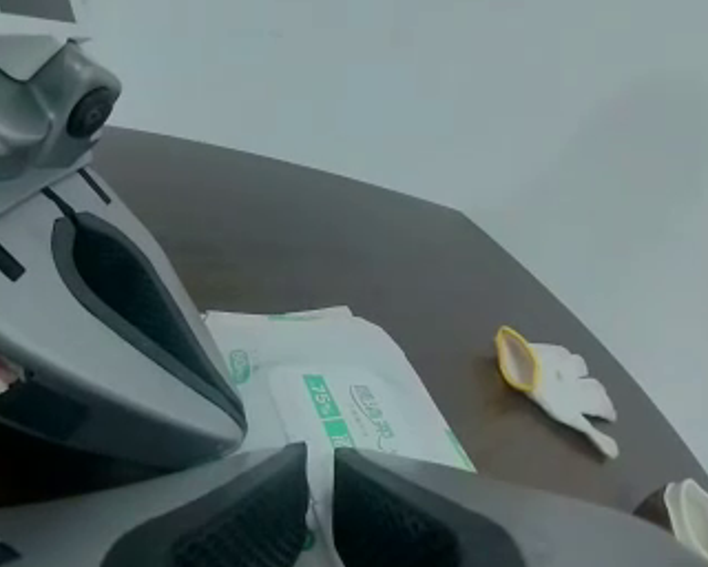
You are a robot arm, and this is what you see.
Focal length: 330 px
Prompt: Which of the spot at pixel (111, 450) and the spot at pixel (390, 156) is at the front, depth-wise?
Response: the spot at pixel (111, 450)

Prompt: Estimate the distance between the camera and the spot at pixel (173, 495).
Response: 6.5cm

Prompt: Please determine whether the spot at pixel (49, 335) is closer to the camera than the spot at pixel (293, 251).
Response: yes

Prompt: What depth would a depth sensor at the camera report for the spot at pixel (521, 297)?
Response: 54.3cm

